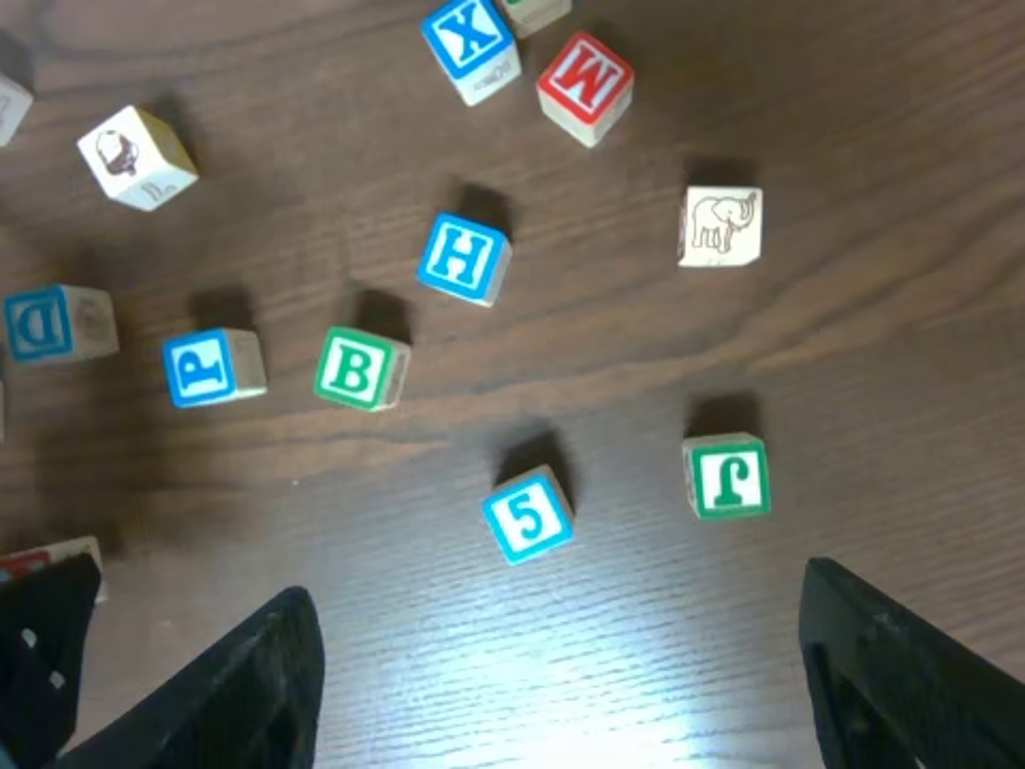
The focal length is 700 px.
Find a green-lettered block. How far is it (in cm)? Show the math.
Pixel: (364, 364)
Edge pixels: (351, 407), (372, 333)
Span in the image = sqrt((372 - 351)**2 + (407 - 333)**2) = 77 px
Actual span ~ 3.3 cm
Distance = focal length * actual span / span in the image = 700 * 3.3 / 77 = 30.0 cm
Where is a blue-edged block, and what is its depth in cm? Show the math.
Pixel: (468, 253)
Edge pixels: (428, 247), (505, 273)
Span in the image = sqrt((505 - 428)**2 + (273 - 247)**2) = 81 px
Actual span ~ 3.4 cm
Distance = focal length * actual span / span in the image = 700 * 3.4 / 81 = 29.4 cm
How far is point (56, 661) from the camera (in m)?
0.26
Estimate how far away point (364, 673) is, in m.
0.33
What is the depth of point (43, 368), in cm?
33.8
